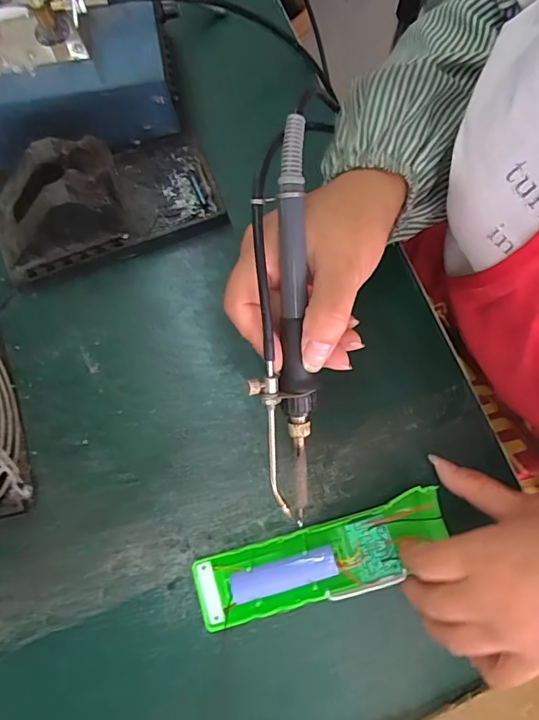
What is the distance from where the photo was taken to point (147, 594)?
31.9cm

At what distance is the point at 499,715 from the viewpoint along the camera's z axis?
296 mm

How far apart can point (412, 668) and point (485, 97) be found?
33.6 centimetres

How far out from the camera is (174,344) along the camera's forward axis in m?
0.350

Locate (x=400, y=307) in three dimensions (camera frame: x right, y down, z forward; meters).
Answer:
(0.118, -0.047, 0.429)

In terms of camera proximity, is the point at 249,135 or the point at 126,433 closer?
the point at 126,433

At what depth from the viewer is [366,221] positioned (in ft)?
0.812

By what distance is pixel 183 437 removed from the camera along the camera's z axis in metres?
0.338

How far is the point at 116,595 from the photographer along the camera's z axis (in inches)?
12.59

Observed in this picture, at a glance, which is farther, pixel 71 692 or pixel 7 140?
pixel 7 140

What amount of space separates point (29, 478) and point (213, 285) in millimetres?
181

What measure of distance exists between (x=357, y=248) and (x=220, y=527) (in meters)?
0.203

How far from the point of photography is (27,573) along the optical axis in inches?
12.74

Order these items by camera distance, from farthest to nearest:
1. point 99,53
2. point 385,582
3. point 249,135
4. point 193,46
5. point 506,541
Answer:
point 249,135, point 193,46, point 99,53, point 385,582, point 506,541

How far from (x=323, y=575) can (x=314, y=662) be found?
0.067 m

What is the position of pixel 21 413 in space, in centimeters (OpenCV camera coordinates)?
(-17.3, 3.7, 34.4)

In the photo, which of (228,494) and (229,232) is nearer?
(228,494)

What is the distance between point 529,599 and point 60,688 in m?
0.282

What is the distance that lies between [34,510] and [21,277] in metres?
0.160

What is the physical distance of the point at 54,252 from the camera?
0.341m

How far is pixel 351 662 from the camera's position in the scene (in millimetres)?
309

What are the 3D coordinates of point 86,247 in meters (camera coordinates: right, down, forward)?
(-0.130, -0.081, 0.348)

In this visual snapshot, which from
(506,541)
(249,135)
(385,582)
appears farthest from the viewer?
(249,135)
